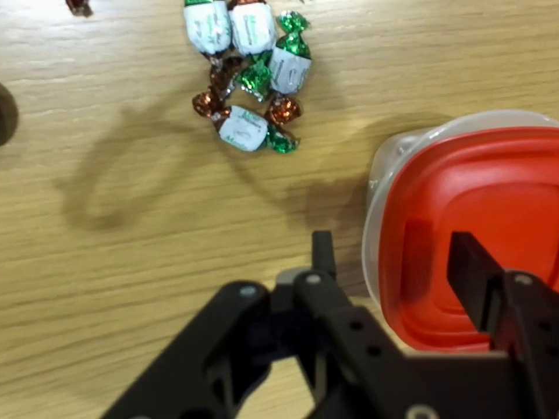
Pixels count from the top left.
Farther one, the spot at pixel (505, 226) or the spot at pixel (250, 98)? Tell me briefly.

The spot at pixel (250, 98), I'd say.

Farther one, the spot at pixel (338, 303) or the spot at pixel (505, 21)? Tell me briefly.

The spot at pixel (505, 21), I'd say.

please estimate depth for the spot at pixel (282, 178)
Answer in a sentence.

That's 0.250 m.

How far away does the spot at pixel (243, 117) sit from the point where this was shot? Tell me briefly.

0.220 m, roughly.

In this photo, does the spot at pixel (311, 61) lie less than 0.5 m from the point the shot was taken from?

Yes.

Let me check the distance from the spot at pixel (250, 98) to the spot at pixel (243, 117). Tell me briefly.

Approximately 0.016 m.

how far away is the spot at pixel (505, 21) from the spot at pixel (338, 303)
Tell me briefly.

Looks like 0.210 m.

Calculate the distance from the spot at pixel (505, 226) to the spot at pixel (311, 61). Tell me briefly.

Just about 0.128 m.

